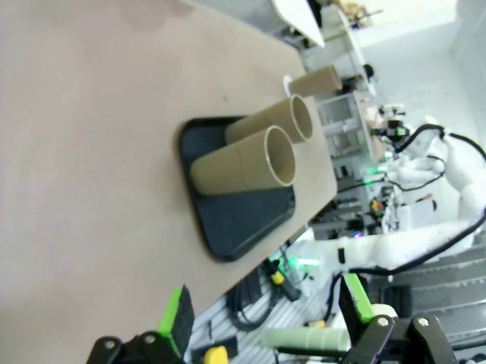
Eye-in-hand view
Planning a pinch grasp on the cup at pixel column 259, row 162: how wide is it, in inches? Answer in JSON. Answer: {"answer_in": 2.8}
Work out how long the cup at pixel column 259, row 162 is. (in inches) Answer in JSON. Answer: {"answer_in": 6.4}
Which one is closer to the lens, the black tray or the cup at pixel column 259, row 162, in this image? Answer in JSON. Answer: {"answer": "cup"}
